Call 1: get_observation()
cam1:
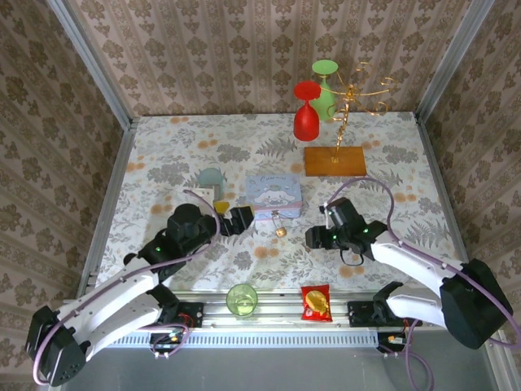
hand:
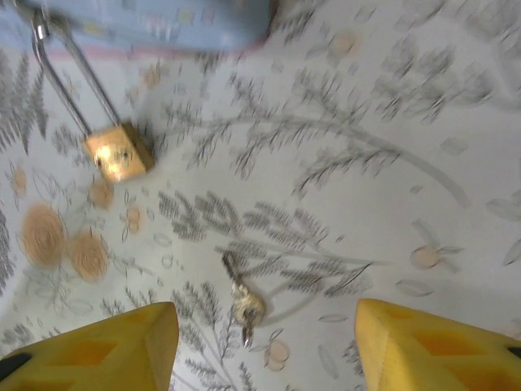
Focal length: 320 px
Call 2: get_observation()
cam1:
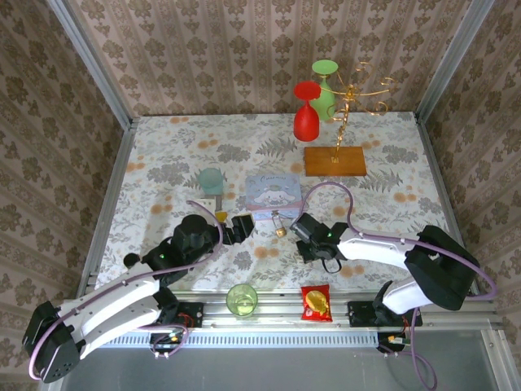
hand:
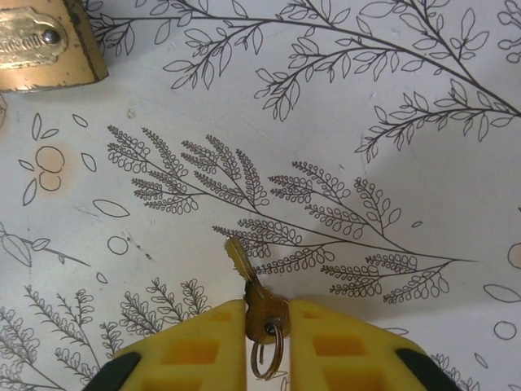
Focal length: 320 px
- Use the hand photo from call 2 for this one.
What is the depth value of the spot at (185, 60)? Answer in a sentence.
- Measured from the camera, the spot at (185, 60) is 8.9 centimeters away.
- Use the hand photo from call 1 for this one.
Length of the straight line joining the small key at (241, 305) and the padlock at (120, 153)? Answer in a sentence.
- The real-world distance between the small key at (241, 305) and the padlock at (120, 153) is approximately 9.2 centimeters.
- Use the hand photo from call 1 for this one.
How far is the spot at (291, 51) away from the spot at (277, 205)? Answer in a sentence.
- Between the spot at (291, 51) and the spot at (277, 205), the distance is 6.6 centimeters.
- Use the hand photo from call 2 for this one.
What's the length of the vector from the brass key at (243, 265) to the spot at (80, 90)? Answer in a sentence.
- The spot at (80, 90) lies at a distance from the brass key at (243, 265) of about 6.9 centimeters.
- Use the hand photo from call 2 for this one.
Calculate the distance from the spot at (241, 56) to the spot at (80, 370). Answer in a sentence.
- The direct distance between the spot at (241, 56) and the spot at (80, 370) works out to 10.8 centimeters.
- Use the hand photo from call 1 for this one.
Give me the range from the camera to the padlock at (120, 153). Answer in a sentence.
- The padlock at (120, 153) sits 15.0 centimeters from the camera.
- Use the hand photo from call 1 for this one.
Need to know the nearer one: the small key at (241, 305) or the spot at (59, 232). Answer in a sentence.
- For the small key at (241, 305) versus the spot at (59, 232), closer to the camera is the small key at (241, 305).
